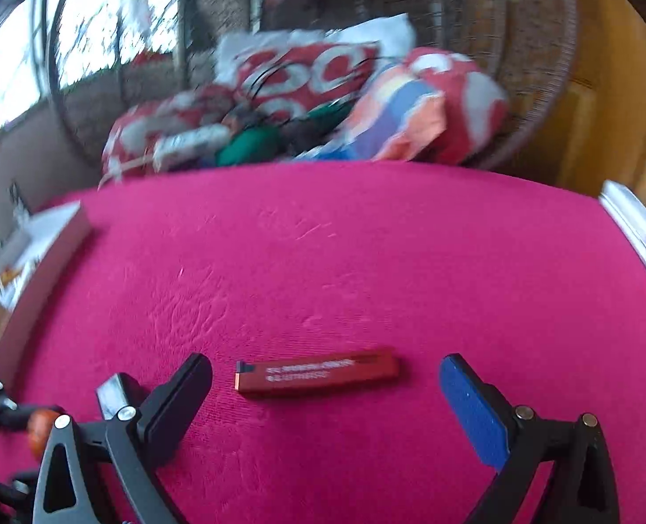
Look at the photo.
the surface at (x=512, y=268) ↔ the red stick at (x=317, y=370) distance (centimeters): 16.1
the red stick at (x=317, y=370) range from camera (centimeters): 12.0
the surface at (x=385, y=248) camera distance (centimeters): 19.6
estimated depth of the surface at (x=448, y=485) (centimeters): 8.5
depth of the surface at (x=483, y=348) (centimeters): 13.3
